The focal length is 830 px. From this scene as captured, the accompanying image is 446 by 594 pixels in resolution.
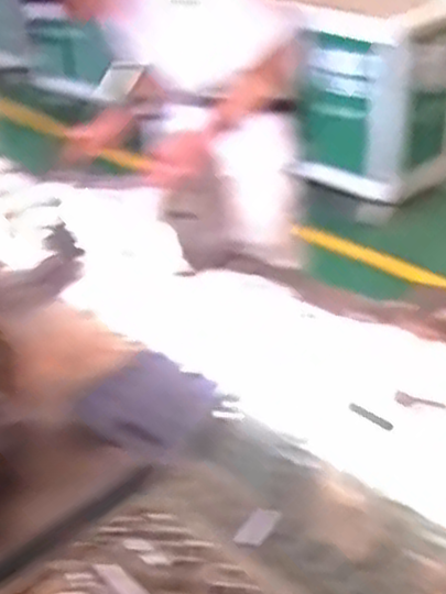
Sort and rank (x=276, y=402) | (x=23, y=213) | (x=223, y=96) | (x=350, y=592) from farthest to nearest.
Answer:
1. (x=23, y=213)
2. (x=223, y=96)
3. (x=276, y=402)
4. (x=350, y=592)

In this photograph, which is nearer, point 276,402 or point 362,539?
point 362,539

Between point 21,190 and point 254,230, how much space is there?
0.656 metres

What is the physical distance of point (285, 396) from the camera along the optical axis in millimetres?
1849

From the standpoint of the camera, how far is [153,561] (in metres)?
1.161

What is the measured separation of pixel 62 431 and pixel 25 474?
92 millimetres

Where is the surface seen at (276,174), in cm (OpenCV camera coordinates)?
(13.5, -30.1, 216.1)

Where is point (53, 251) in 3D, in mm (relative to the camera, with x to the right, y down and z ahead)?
(-402, -104, 2017)

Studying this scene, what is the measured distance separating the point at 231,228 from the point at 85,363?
59.1 cm

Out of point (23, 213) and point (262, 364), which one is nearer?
point (262, 364)

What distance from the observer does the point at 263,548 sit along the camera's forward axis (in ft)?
3.832

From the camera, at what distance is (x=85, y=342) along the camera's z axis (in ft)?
6.085

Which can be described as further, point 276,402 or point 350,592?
point 276,402

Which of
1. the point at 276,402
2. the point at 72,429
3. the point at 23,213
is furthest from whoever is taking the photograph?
the point at 23,213

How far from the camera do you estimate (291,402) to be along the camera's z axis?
181.7 centimetres

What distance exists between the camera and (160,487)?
1282 millimetres

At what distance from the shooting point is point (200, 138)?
6.765 ft

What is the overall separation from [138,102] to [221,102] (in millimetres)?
272

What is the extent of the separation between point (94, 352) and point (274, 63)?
84.2 centimetres

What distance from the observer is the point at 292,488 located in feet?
4.039

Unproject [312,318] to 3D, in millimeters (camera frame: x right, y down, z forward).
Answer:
(195, 49, 1838)

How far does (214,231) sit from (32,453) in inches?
38.18

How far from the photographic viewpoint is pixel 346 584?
3.614 feet
